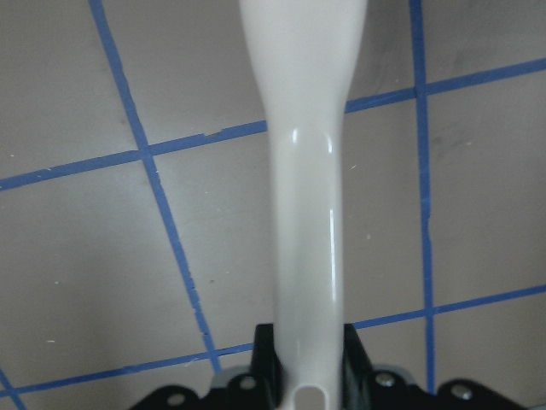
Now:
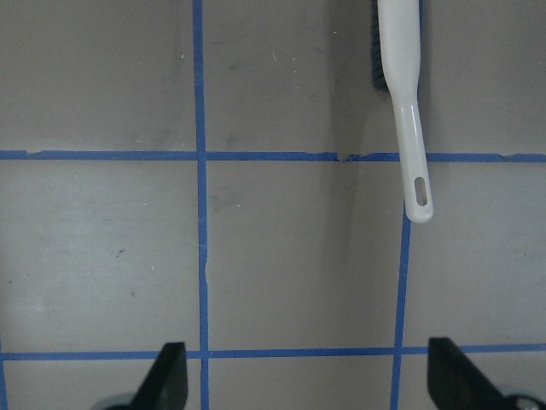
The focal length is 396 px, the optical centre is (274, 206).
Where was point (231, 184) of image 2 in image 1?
[459, 120]
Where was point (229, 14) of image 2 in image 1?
out of view
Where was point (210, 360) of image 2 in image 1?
[435, 315]
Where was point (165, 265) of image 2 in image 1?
[383, 229]
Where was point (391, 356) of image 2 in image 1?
out of view
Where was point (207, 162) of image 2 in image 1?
[429, 98]
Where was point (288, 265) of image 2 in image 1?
[526, 201]
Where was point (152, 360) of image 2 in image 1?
[373, 327]
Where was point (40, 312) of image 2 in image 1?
[249, 304]
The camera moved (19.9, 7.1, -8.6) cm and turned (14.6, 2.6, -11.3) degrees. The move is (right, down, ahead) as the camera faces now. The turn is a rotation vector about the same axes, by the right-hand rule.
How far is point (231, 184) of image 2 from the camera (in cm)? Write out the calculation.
Match in image 1: (459, 120)
Lens distortion: small
Without the rotation = (459, 120) rotated by (-14.6, -2.6, 11.3) degrees = (439, 257)
Disparity in x = 439 − 231 = 208 px
Pixels from centre = 439 − 274 = 165 px
Depth = (focal length × move right − pixels from centre × move ahead) ÷ disparity = (396 × 19.9 − 165 × (-8.6)) ÷ 208 = (7880.4 − (-1419)) ÷ 208 = 9299.4 ÷ 208 = 44.7 cm
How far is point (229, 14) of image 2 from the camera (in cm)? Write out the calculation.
Match in image 1: out of view, so can't triangulate
Depth by eye ≈ 41.8 cm
